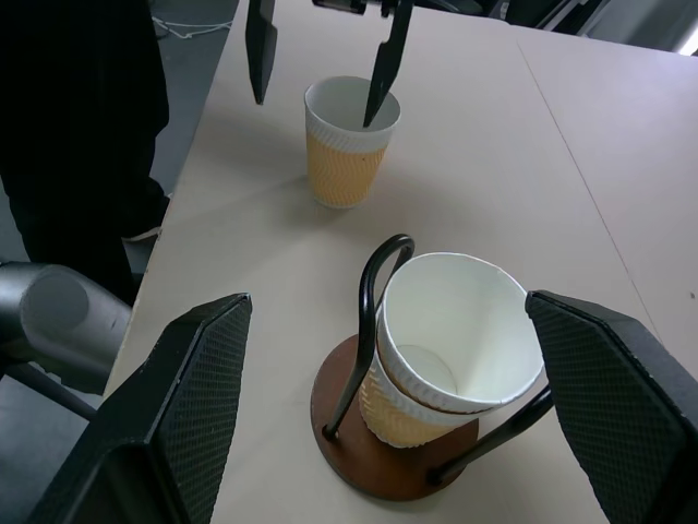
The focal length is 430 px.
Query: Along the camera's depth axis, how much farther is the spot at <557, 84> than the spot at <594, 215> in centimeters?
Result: 14.4
